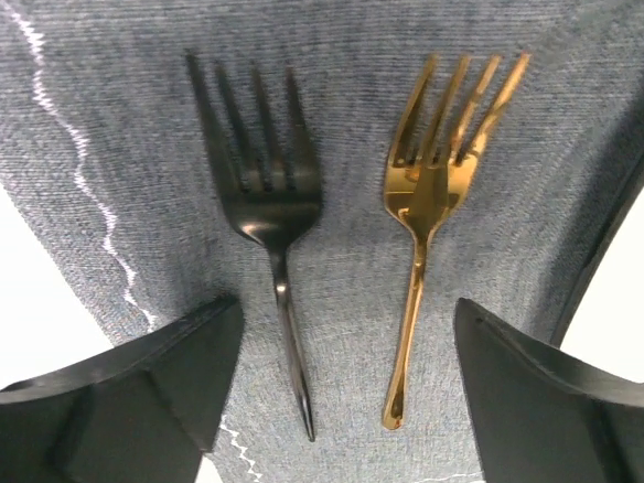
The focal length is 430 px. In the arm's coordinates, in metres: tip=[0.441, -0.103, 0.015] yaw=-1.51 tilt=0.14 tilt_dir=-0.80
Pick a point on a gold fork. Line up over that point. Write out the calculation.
Gold fork: at (427, 178)
Going straight down, the gripper lands at: (343, 299)
Gap right in the image ≈ 0.023 m
Gap up in the image ≈ 0.052 m
Image right, in the arm's axes = (cos(yaw), sin(yaw)) = (cos(-1.51), sin(-1.51)) = (0.061, -0.998)
Image up, in the arm's axes = (-sin(yaw), cos(yaw)) = (0.998, 0.061)
Move = gap right · image right + gap up · image up = 0.023 · (0.061, -0.998) + 0.052 · (0.998, 0.061) = (0.053, -0.020) m
Goal = tip + move = (0.441, -0.103) + (0.053, -0.020) = (0.494, -0.123) m
Length of the move = √(0.053² + (-0.020)²) = 0.057 m
Already lined up (within 0.02 m)? 0.057 ≥ 0.02, so no
